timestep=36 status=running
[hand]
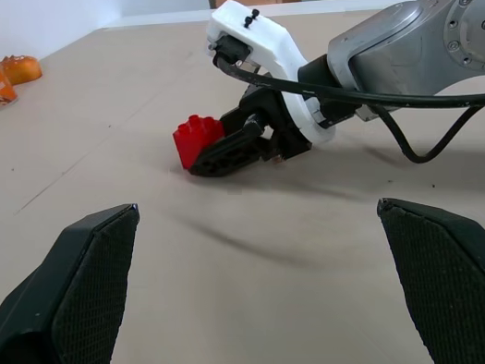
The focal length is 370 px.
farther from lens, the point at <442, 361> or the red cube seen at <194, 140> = red cube seen at <194, 140>
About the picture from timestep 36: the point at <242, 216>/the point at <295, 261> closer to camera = point at <295, 261>
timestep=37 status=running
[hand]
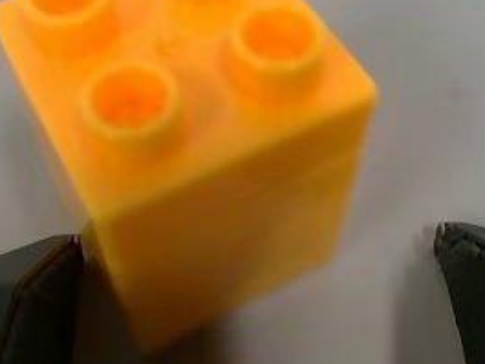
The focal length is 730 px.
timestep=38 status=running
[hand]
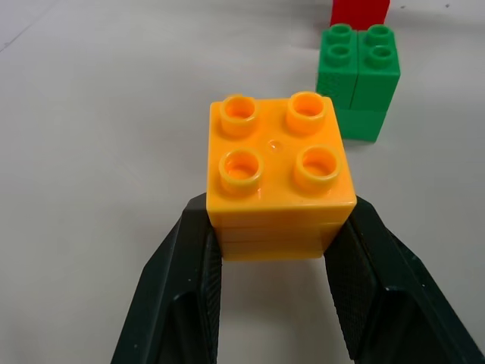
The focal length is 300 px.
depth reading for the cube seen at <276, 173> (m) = 0.070
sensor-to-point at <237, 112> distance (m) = 0.081
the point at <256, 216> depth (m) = 0.069
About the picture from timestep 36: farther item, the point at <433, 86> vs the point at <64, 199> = point at <64, 199>
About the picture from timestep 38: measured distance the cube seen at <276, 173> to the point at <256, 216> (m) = 0.011
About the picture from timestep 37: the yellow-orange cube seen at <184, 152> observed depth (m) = 0.074
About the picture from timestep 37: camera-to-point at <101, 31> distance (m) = 0.081
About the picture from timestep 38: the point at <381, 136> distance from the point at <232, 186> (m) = 0.109
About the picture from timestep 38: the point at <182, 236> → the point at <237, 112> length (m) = 0.036
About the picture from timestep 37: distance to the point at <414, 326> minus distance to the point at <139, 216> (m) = 0.026
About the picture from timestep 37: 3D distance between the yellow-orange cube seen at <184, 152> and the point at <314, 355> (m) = 0.037
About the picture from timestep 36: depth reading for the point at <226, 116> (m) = 0.293
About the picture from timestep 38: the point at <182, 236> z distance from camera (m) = 0.071
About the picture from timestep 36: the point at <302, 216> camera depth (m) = 0.263
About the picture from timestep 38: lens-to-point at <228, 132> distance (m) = 0.076
